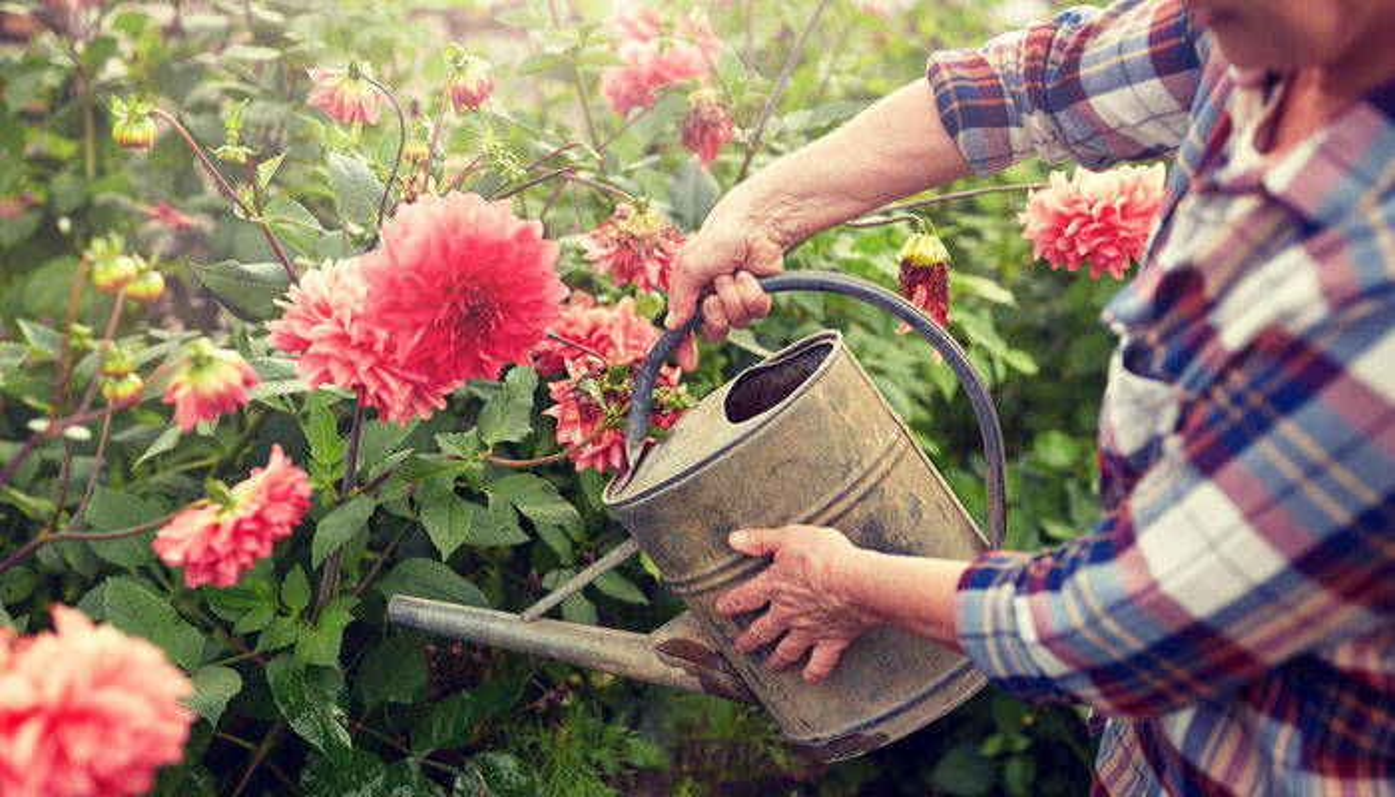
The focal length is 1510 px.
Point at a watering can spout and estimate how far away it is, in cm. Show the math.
Location: (586, 644)
Endpoints: (387, 608), (754, 696)
Span in pixels = √((754 − 387)² + (696 − 608)²) = 377 px
Actual span ≈ 33.0 cm
Depth = focal length × actual span ÷ span in pixels = 1510 × 33.0 ÷ 377 = 132.2 cm
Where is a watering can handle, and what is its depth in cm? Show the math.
Location: (873, 299)
Endpoints: (658, 339), (997, 411)
Span in pixels = √((997 − 658)² + (411 − 339)²) = 347 px
Actual span ≈ 29.1 cm
Depth = focal length × actual span ÷ span in pixels = 1510 × 29.1 ÷ 347 = 126.6 cm
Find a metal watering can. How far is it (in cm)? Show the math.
Location: (772, 481)
Endpoints: (401, 624), (993, 409)
Span in pixels = √((993 − 401)² + (624 − 409)²) = 630 px
Actual span ≈ 52.3 cm
Depth = focal length × actual span ÷ span in pixels = 1510 × 52.3 ÷ 630 = 125.4 cm
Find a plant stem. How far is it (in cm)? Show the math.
Location: (343, 495)
Endpoints: (319, 610), (361, 399)
Span in pixels = √((361 − 319)² + (610 − 399)²) = 215 px
Actual span ≈ 20.1 cm
Depth = focal length × actual span ÷ span in pixels = 1510 × 20.1 ÷ 215 = 141.2 cm
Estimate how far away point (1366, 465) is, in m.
0.93
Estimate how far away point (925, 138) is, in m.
1.40
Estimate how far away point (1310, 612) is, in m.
0.97
